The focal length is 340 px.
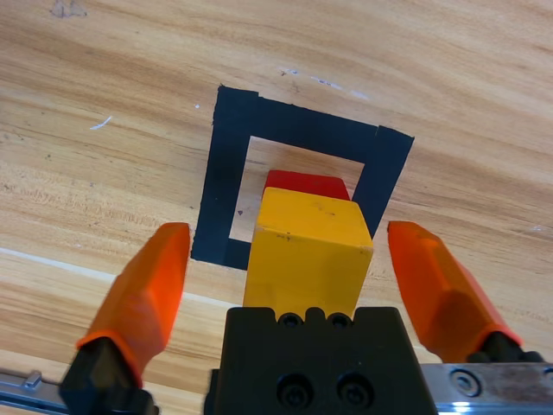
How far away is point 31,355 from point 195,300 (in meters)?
0.143

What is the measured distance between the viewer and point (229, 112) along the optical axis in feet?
0.568

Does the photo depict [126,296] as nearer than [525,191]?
Yes

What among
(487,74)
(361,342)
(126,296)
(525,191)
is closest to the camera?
(361,342)

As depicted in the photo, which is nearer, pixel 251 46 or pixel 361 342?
pixel 361 342

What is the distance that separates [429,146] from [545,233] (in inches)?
3.46

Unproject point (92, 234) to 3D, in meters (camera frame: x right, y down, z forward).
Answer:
(-0.113, 0.012, 0.207)

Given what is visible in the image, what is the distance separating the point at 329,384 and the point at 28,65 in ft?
0.664

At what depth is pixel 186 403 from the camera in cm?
26.3

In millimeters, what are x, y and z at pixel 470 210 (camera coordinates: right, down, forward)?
(108, -2, 187)

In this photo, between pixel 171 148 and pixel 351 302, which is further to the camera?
pixel 171 148

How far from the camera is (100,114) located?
0.177 metres

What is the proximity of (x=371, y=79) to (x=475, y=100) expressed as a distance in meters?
0.052

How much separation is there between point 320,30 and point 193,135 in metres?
0.081

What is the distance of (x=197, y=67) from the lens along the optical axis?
165mm

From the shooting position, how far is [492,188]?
181 mm

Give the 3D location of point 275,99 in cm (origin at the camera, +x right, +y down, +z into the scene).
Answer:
(-0.1, -5.7, 17.0)

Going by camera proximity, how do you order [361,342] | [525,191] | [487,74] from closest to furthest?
[361,342] → [487,74] → [525,191]

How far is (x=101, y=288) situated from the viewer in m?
0.223

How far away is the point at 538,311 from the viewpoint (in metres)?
0.212

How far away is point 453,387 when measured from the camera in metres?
0.072

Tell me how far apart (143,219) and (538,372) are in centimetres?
18.9

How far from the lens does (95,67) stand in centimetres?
16.8
